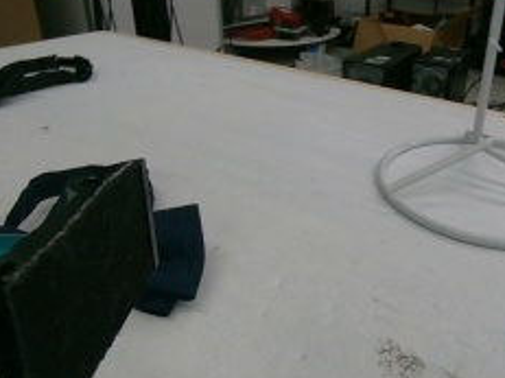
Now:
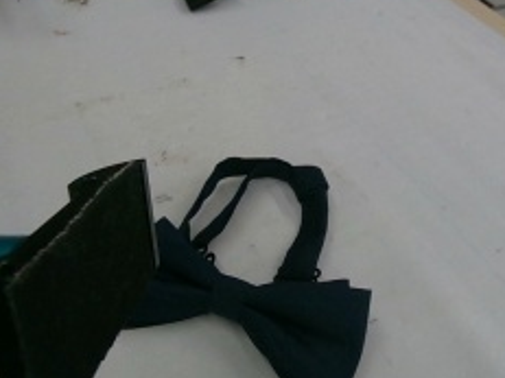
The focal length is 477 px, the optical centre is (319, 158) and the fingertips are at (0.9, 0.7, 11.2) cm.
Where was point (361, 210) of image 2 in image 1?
[186, 188]
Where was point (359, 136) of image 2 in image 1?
[174, 147]
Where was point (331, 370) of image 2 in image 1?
[181, 275]
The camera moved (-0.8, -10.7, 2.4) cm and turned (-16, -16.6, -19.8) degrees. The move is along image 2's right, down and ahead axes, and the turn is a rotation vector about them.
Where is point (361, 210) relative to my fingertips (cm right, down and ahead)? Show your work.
In image 1: (186, 188)
Lens distortion: small
With the camera's turn undone = (186, 188) rotated by (16, 16.6, 19.8) degrees = (345, 33)
Disparity in y = 33 - 210 = -177 px
Pixels from centre = 33 - 158 = -125 px
Depth = (focal length × move down - pixels from centre × move ahead) / disparity = (477 × (-10.7) - (-125) × 2.4) / (-177) = (-5103.9 - (-300)) / (-177) = -4803.9 / (-177) = 27.1 cm
Right of the camera = (x - centre x) × depth / focal length = (361 - 319) × 27.1 / 477 = 2.4 cm
Down from the camera = (y - centre y) × depth / focal length = (210 - 158) × 27.1 / 477 = 3.0 cm
From the fingertips = (right, down, depth) - fingertips = (2.4, 3.0, 27.1) - (0.9, 0.7, 11.2) = (1.5, 2.3, 15.9) cm
Is that point where the fingertips would close? no
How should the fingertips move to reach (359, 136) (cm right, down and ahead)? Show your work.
In image 1: (174, 147)
Lens distortion: small
With the camera's turn undone = (174, 147) rotated by (16, 16.6, 19.8) degrees = (346, -12)
Disparity in y = -12 - 136 = -148 px
Pixels from centre = -12 - 158 = -170 px
Depth = (focal length × move down - pixels from centre × move ahead) / disparity = (477 × (-10.7) - (-170) × 2.4) / (-148) = (-5103.9 - (-408)) / (-148) = -4695.9 / (-148) = 31.7 cm
Right of the camera = (x - centre x) × depth / focal length = (359 - 319) × 31.7 / 477 = 2.7 cm
Down from the camera = (y - centre y) × depth / focal length = (136 - 158) × 31.7 / 477 = -1.5 cm
From the fingertips = (right, down, depth) - fingertips = (2.7, -1.5, 31.7) - (0.9, 0.7, 11.2) = (1.8, -2.2, 20.5) cm
Is that point where the fingertips would close? no
